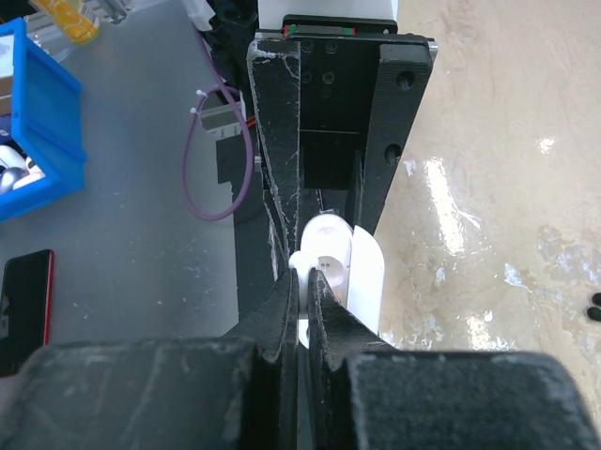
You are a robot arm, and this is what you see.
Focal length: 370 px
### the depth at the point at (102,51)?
~0.61 meters

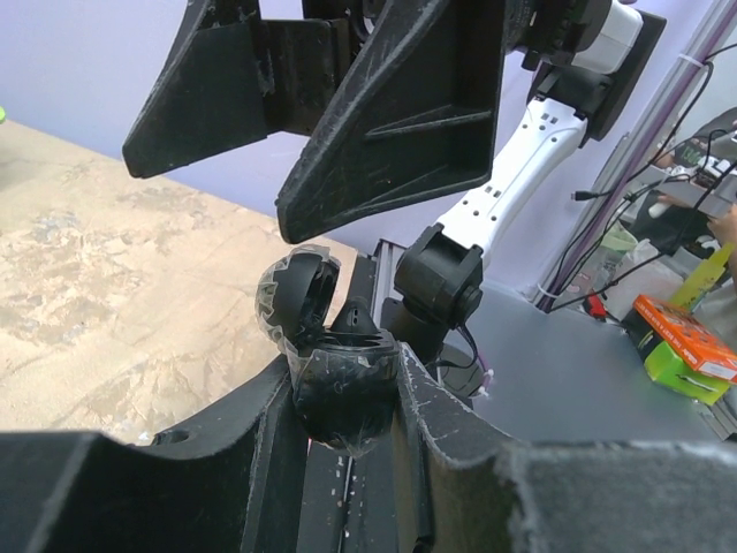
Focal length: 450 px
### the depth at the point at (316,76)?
~0.19 meters

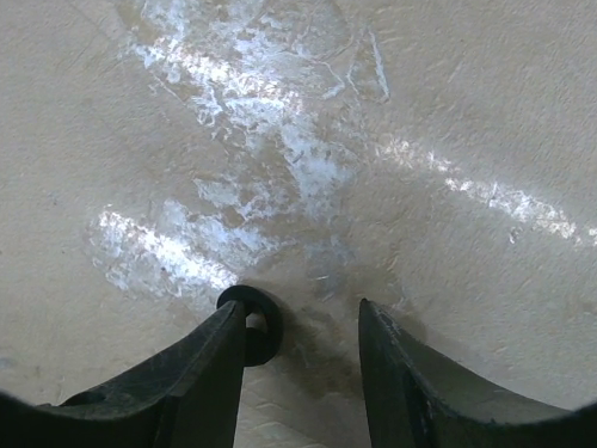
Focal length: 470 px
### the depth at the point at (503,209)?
~0.14 meters

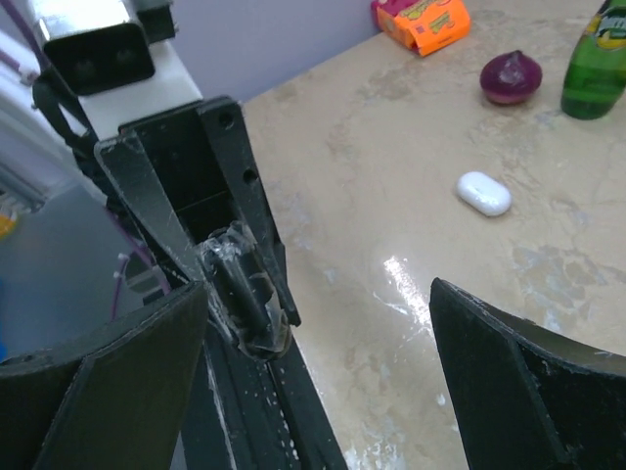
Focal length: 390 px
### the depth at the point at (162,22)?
~0.18 meters

